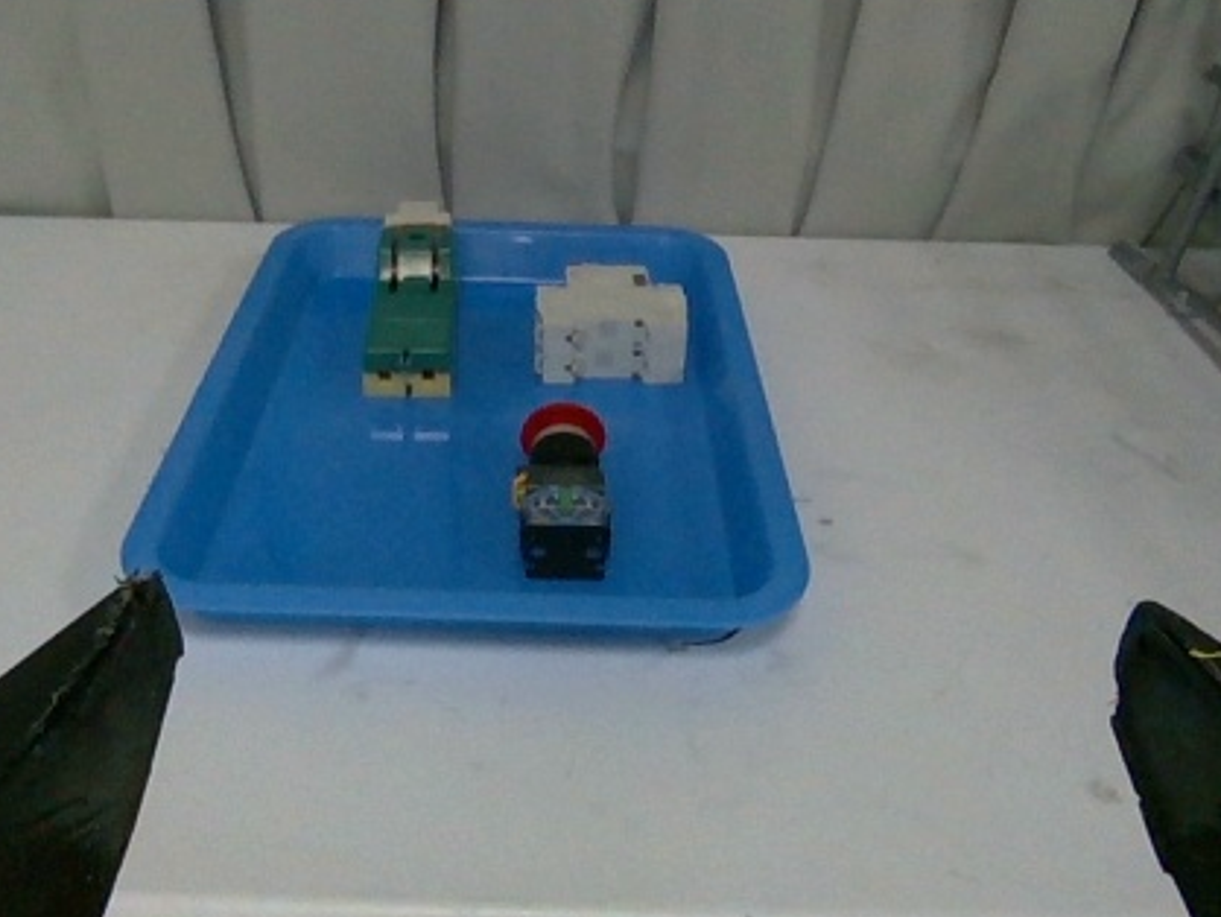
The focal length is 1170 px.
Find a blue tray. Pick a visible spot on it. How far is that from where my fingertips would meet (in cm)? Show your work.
Where the fingertips would meet: pixel (625, 592), depth ≈ 10.2 cm
Blue tray: pixel (305, 497), depth ≈ 52.3 cm
Ahead = object depth - fingertip depth = 52.3 - 10.2 = 42.1 cm
Right of the fingertips ≈ -10.6 cm
Down from the fingertips ≈ 4.6 cm
Distance = √(ahead² + right² + down²) = √(42.1² + (-10.6)² + 4.6²) = 43.7 cm
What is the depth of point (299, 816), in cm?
38.1
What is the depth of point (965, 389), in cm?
61.1
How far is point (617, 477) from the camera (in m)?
0.539
